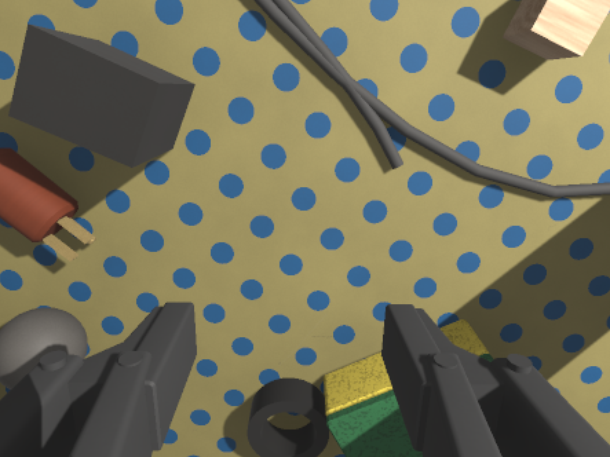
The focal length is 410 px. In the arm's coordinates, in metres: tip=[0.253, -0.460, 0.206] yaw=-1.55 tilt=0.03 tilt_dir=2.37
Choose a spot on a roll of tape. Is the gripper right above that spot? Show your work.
Roll of tape: at (288, 439)
Spot straight below the gripper: (296, 213)
Error right in the picture ≈ -0.003 m
Error up in the picture ≈ -0.142 m
Picture right, in the arm's axes = (cos(yaw), sin(yaw)) = (cos(-1.55), sin(-1.55)) = (0.021, -1.000)
Picture up, in the arm's axes = (-sin(yaw), cos(yaw)) = (1.000, 0.021)
Move = error right * picture right + error up * picture up = -0.003 * (0.021, -1.000) + (-0.142) * (1.000, 0.021) = (-0.142, 0.000) m
Goal = tip + move = (0.253, -0.460) + (-0.142, 0.000) = (0.111, -0.460) m
Distance to move = sqrt((-0.142)^2 + 0.000^2) = 0.142 m
Lined up (within 0.02 m)? 0.142 >= 0.02, so no
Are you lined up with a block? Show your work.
Block: at (98, 97)
Spot straight below the gripper: (296, 213)
Error right in the picture ≈ -0.071 m
Error up in the picture ≈ 0.057 m
Picture right, in the arm's axes = (cos(yaw), sin(yaw)) = (cos(-1.55), sin(-1.55)) = (0.021, -1.000)
Picture up, in the arm's axes = (-sin(yaw), cos(yaw)) = (1.000, 0.021)
Move = error right * picture right + error up * picture up = -0.071 * (0.021, -1.000) + 0.057 * (1.000, 0.021) = (0.056, 0.072) m
Goal = tip + move = (0.253, -0.460) + (0.056, 0.072) = (0.309, -0.388) m
Distance to move = sqrt(0.056^2 + 0.072^2) = 0.091 m
Lined up (within 0.02 m)? 0.091 >= 0.02, so no
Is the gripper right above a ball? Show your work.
Ball: at (35, 342)
Spot straight below the gripper: (296, 213)
Error right in the picture ≈ -0.124 m
Error up in the picture ≈ -0.056 m
Picture right, in the arm's axes = (cos(yaw), sin(yaw)) = (cos(-1.55), sin(-1.55)) = (0.021, -1.000)
Picture up, in the arm's axes = (-sin(yaw), cos(yaw)) = (1.000, 0.021)
Move = error right * picture right + error up * picture up = -0.124 * (0.021, -1.000) + (-0.056) * (1.000, 0.021) = (-0.059, 0.123) m
Goal = tip + move = (0.253, -0.460) + (-0.059, 0.123) = (0.194, -0.337) m
Distance to move = sqrt((-0.059)^2 + 0.123^2) = 0.136 m
Lined up (within 0.02 m)? 0.136 >= 0.02, so no
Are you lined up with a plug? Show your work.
Plug: at (24, 198)
Spot straight below the gripper: (296, 213)
Error right in the picture ≈ -0.123 m
Error up in the picture ≈ 0.012 m
Picture right, in the arm's axes = (cos(yaw), sin(yaw)) = (cos(-1.55), sin(-1.55)) = (0.021, -1.000)
Picture up, in the arm's axes = (-sin(yaw), cos(yaw)) = (1.000, 0.021)
Move = error right * picture right + error up * picture up = -0.123 * (0.021, -1.000) + 0.012 * (1.000, 0.021) = (0.009, 0.123) m
Goal = tip + move = (0.253, -0.460) + (0.009, 0.123) = (0.262, -0.337) m
Distance to move = sqrt(0.009^2 + 0.123^2) = 0.123 m
Lined up (within 0.02 m)? 0.123 >= 0.02, so no
